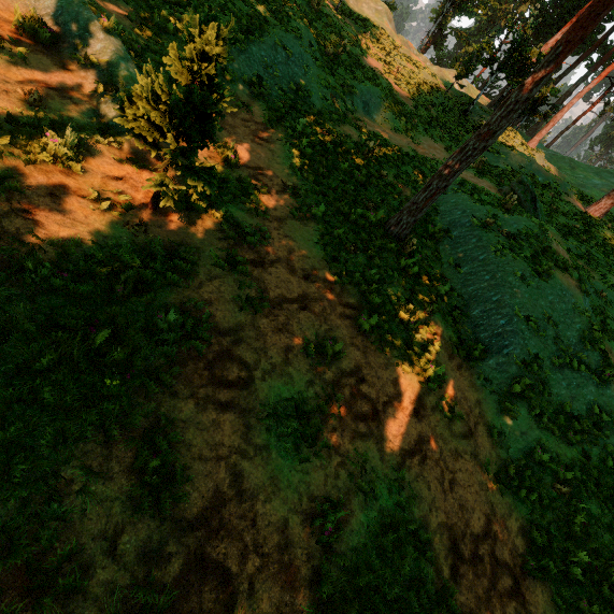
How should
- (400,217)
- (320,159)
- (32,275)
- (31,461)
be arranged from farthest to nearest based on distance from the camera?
(320,159) > (400,217) > (32,275) > (31,461)

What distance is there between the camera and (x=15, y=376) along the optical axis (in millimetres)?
4289

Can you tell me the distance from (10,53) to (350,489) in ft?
35.4

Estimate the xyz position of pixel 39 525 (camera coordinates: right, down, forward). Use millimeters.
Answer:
(-2749, 2246, 3653)

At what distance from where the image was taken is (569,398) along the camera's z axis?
1015 cm

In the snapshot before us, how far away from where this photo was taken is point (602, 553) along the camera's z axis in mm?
7749

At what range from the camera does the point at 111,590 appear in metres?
3.69

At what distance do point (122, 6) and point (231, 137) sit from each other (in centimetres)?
475

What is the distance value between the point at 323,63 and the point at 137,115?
556 inches

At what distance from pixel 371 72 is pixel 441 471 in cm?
2059

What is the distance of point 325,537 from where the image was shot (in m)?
5.12

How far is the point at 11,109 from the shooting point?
6.44 metres

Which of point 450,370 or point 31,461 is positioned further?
point 450,370

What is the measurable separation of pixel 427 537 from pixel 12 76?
11766 millimetres

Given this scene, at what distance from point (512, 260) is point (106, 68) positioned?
43.8 feet

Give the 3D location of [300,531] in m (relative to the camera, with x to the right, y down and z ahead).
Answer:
(-0.09, 3.36, 5.17)

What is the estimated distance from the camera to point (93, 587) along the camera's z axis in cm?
362

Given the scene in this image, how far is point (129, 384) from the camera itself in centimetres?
495

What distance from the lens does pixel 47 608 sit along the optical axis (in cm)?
332

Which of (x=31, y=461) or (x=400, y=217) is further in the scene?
(x=400, y=217)

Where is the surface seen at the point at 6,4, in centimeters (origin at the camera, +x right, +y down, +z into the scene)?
(-663, -670, 787)

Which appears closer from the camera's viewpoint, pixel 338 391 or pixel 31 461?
pixel 31 461

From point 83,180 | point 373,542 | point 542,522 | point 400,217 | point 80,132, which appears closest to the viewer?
point 373,542
